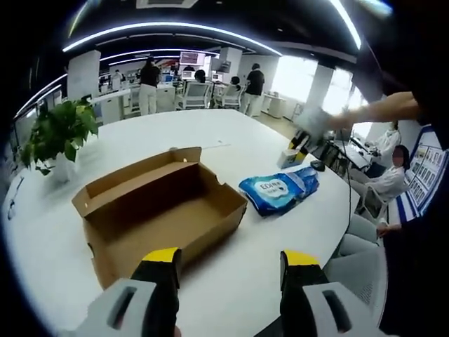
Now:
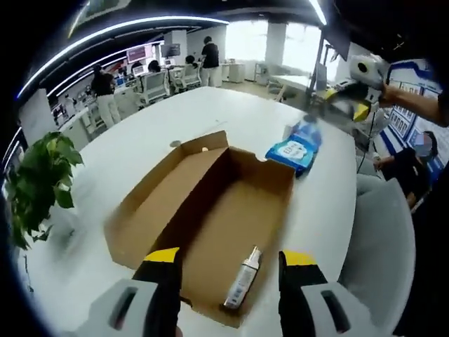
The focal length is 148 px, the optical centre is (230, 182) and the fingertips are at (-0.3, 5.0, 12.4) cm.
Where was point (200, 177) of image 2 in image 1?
[157, 178]
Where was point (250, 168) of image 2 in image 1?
[210, 188]
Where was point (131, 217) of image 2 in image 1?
[103, 191]
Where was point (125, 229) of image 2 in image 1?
[94, 197]
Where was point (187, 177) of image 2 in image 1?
[153, 176]
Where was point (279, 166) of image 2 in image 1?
[232, 192]
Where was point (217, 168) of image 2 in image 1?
[179, 177]
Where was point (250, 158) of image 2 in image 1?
[212, 178]
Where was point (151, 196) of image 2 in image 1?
[126, 182]
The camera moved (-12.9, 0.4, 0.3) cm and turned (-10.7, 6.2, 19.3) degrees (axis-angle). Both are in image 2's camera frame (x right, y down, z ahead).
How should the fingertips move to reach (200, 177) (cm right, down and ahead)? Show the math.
Match in image 1: (157, 178)
Lens distortion: too large to triangulate
Depth ≈ 26.1 cm
Right of the camera = (x - centre x) * depth / focal length = (200 - 230) * 26.1 / 148 = -5.3 cm
Down from the camera = (y - centre y) * depth / focal length = (177 - 182) * 26.1 / 148 = -0.9 cm
From the fingertips = (right, down, depth) - fingertips = (-5.3, -0.9, 26.1) - (-0.3, 5.0, 12.4) = (-5.0, -5.9, 13.7) cm
Is that point where the fingertips would close? no
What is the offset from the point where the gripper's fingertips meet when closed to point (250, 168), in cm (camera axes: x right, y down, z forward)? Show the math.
Match in image 1: (210, 188)
Lens distortion: small
Without the rotation = (210, 188) rotated by (10.7, -6.2, -19.3) degrees = (192, 170)
Disparity in x = 192 - 250 = -58 px
Pixels from centre = 192 - 230 = -38 px
Depth = (focal length * move right - pixels from centre * move ahead) / disparity = (148 * (-12.9) - (-38) * 0.3) / (-58) = (-1909.2 - (-11.4)) / (-58) = -1897.8 / (-58) = 32.7 cm
Right of the camera = (x - centre x) * depth / focal length = (250 - 230) * 32.7 / 148 = 4.4 cm
Down from the camera = (y - centre y) * depth / focal length = (168 - 182) * 32.7 / 148 = -3.1 cm
From the fingertips = (right, down, depth) - fingertips = (4.4, -3.1, 32.7) - (-0.3, 5.0, 12.4) = (4.7, -8.1, 20.3) cm
Is that point where the fingertips would close? no
